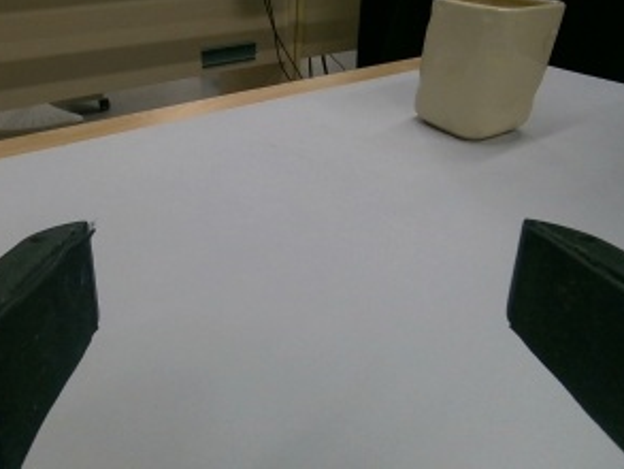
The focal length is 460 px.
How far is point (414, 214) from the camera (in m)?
0.30
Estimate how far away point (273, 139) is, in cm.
40.7
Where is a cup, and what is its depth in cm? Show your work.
Position in the image: (490, 28)
Endpoints: (422, 51), (541, 75)
Size in pixels = √((541 − 422)² + (75 − 51)²) = 121 px
Actual size ≈ 9.7 cm
Depth = focal length × actual size / size in pixels = 460 × 9.7 / 121 = 36.9 cm
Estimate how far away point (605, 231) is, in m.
0.28
